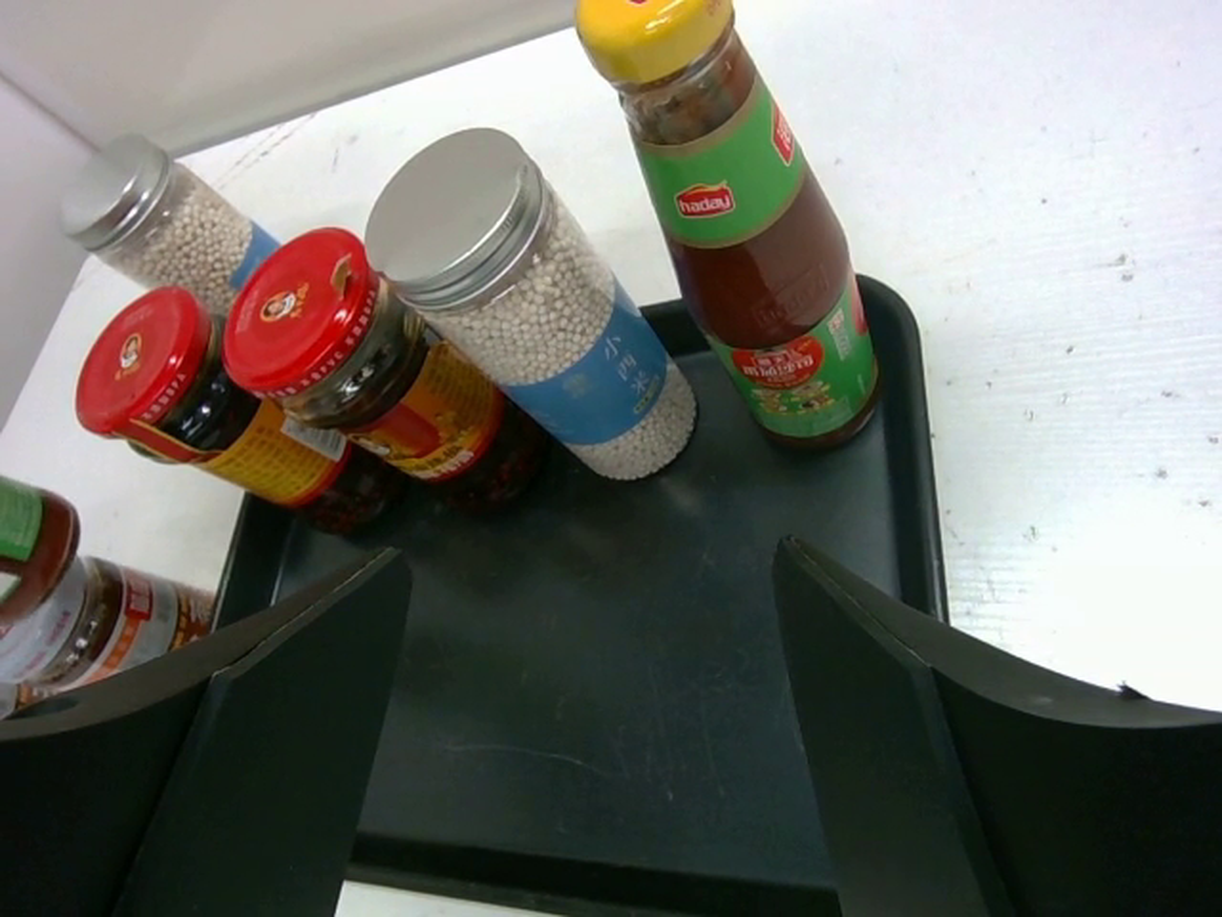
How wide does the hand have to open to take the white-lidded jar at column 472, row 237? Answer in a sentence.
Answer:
The physical width of the white-lidded jar at column 472, row 237 comes out to 5.2cm.
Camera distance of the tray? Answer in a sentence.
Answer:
The tray lies at roughly 29.1cm from the camera.
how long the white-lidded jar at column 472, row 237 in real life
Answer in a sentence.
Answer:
Judging from the image, the white-lidded jar at column 472, row 237 is about 15.4cm long.
